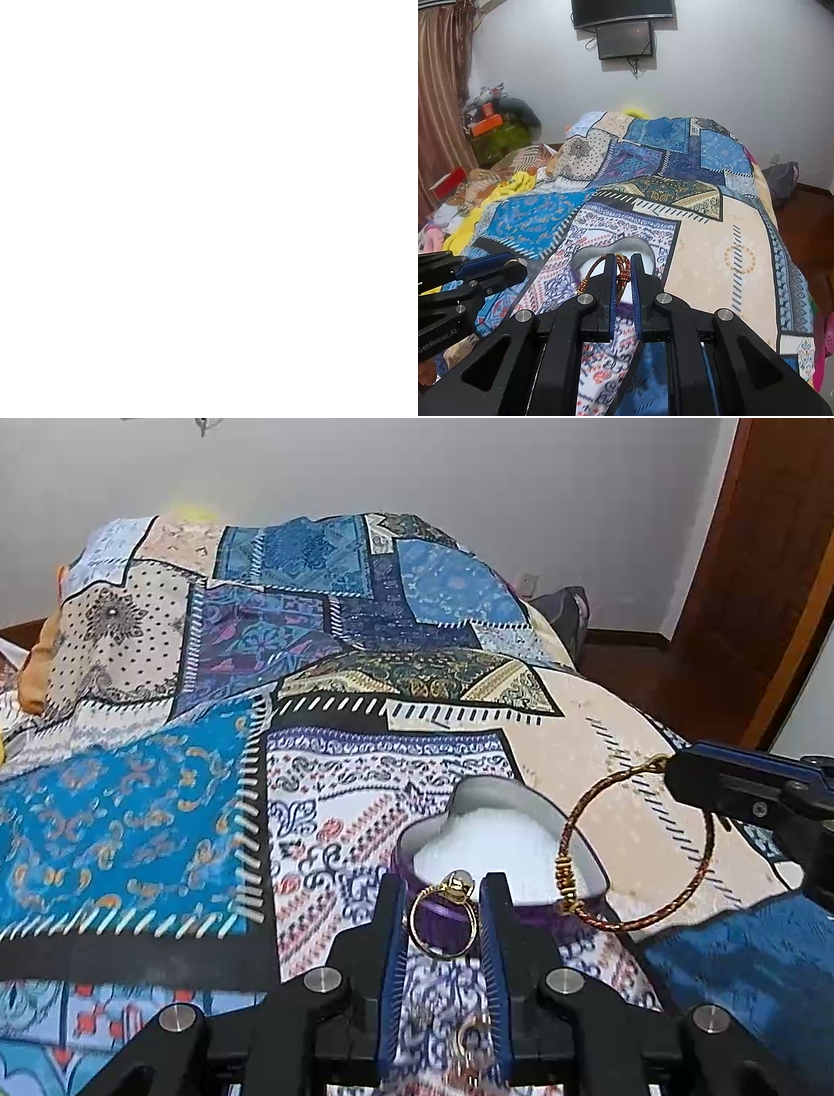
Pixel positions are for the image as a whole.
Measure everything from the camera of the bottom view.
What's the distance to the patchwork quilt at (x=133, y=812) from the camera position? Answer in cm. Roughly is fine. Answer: roughly 25 centimetres
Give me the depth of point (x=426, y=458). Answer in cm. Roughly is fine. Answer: roughly 132 centimetres
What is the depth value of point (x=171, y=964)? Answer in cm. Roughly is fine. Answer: roughly 17 centimetres
